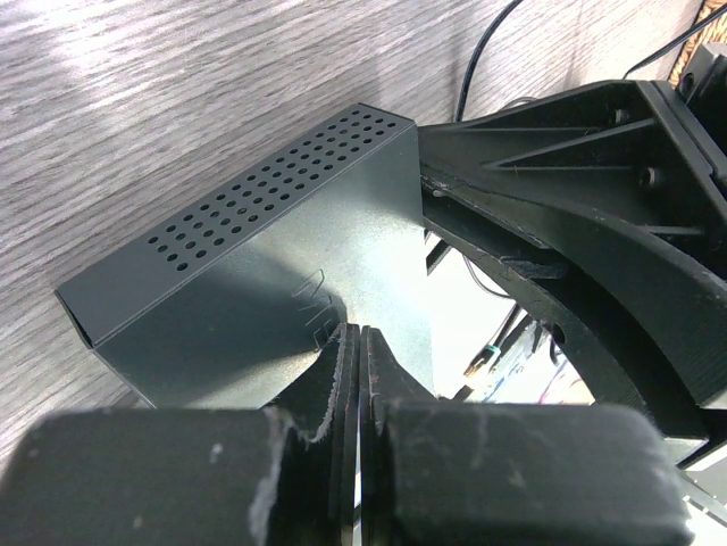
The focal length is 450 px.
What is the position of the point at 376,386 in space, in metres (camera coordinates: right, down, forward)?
(0.002, 0.022, 0.089)

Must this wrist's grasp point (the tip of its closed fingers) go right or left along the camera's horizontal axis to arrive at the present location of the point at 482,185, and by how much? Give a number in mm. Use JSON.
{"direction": "right", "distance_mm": 38}

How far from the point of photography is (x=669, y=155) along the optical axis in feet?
0.389

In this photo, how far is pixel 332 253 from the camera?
0.414 feet

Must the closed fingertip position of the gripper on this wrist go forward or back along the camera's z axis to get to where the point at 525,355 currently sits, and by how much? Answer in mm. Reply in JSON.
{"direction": "forward", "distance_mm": 404}

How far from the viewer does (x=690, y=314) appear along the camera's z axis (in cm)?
9.3

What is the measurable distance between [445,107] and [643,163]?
0.253 feet

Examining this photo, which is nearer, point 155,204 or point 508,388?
point 155,204

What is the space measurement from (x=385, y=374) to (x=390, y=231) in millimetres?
57

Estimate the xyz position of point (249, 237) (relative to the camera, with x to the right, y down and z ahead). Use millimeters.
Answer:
(-27, -9, 103)

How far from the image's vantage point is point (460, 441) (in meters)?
0.032

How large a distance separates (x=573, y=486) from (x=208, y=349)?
0.095 meters

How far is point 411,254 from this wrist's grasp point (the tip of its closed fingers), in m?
0.033

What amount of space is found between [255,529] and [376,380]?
0.065m

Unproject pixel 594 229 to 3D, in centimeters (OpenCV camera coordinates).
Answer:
(5.7, -1.1, 11.0)

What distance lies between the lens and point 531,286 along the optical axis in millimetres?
136

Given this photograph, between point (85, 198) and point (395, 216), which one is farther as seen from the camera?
point (395, 216)

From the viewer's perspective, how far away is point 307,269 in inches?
4.79

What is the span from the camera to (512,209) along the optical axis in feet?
0.419

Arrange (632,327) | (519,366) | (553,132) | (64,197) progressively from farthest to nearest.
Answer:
(519,366), (553,132), (632,327), (64,197)

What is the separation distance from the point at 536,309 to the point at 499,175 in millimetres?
44

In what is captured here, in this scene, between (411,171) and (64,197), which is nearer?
(64,197)

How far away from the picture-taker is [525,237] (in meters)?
0.131

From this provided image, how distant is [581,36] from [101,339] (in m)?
0.266

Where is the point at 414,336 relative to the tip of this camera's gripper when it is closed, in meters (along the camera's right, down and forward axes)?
(0.024, 0.007, 0.038)

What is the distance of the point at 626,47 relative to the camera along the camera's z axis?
29.7cm

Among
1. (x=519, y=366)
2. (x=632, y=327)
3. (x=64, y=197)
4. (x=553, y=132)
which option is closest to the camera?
(x=64, y=197)
